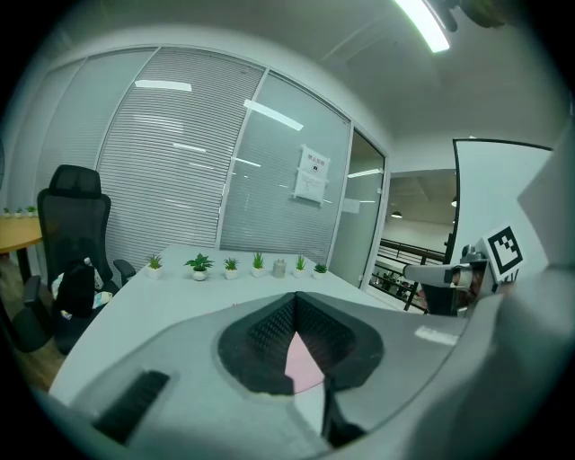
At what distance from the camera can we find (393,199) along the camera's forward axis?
113.01 inches

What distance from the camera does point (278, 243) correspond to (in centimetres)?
115.0

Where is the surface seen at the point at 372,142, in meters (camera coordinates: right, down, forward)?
(1.141, -1.214, 1.589)

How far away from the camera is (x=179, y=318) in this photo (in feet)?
0.83

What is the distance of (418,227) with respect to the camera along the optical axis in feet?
8.00

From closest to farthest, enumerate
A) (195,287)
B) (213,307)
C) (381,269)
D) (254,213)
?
(213,307) → (195,287) → (254,213) → (381,269)

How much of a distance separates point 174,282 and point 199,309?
17.9 centimetres

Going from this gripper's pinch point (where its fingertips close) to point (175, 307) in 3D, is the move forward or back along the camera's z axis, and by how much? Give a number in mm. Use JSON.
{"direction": "forward", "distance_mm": 173}

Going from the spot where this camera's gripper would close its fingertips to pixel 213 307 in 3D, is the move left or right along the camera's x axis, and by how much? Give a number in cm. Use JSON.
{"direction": "left", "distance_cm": 24.7}

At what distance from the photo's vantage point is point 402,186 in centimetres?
247.7

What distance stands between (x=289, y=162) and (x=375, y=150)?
5.281 ft

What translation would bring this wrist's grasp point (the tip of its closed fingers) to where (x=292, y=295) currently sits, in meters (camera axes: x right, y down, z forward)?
(-0.008, 0.002, -0.005)

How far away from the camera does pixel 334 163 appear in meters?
1.30

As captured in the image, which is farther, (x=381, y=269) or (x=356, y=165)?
(x=381, y=269)

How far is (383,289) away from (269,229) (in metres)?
2.28

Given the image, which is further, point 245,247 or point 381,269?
point 381,269

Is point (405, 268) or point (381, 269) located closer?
point (405, 268)

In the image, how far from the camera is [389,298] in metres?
1.80

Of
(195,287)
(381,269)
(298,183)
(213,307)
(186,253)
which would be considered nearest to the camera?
(213,307)

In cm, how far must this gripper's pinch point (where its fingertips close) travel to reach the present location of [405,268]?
17.5

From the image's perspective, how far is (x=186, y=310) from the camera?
290 mm

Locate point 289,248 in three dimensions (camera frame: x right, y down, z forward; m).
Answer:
(-0.024, 0.191, 1.207)

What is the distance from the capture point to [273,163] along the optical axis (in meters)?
1.02

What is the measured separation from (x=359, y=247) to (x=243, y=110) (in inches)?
82.10

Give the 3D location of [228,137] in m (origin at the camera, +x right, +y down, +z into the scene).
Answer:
(-0.460, -0.645, 0.822)

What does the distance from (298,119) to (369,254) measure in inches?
81.02

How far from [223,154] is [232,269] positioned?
0.78m
